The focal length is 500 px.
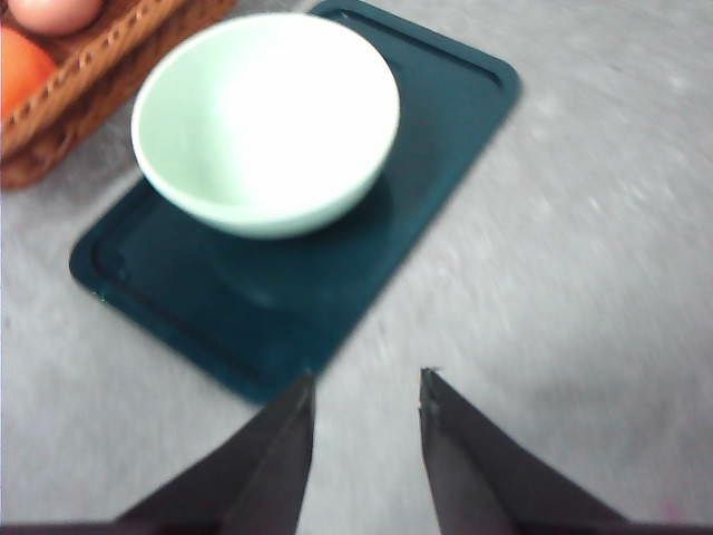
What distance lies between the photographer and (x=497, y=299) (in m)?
0.27

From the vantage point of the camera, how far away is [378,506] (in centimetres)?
23.2

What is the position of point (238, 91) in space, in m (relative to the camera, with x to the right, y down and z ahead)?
(-0.074, -0.102, 0.295)

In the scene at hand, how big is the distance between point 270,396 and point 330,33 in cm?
19.6

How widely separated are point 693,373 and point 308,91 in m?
0.26

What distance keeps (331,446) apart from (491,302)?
0.11 m

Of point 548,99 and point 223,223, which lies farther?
point 548,99

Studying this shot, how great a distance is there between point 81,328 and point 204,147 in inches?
4.70

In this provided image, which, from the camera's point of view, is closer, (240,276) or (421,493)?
(421,493)

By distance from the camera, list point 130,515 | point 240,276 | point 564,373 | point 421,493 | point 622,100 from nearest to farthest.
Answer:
1. point 130,515
2. point 421,493
3. point 564,373
4. point 240,276
5. point 622,100

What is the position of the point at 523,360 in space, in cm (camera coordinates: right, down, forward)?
(8.0, 4.8, 25.8)

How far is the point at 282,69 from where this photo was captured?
29.4cm

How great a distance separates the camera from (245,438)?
0.296 ft

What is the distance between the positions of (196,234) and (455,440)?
0.782 feet

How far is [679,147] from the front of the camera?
1.010ft

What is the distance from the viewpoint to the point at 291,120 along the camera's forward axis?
11.98 inches

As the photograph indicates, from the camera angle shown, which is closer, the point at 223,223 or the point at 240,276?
the point at 223,223

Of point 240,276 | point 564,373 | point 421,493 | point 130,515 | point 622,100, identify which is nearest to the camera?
point 130,515

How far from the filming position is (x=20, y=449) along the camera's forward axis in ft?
0.82

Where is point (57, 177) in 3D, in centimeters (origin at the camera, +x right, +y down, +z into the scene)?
(-19.3, -5.5, 31.8)

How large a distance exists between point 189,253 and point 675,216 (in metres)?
0.28

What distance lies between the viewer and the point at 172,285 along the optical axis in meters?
0.28

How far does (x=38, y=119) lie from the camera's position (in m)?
0.26
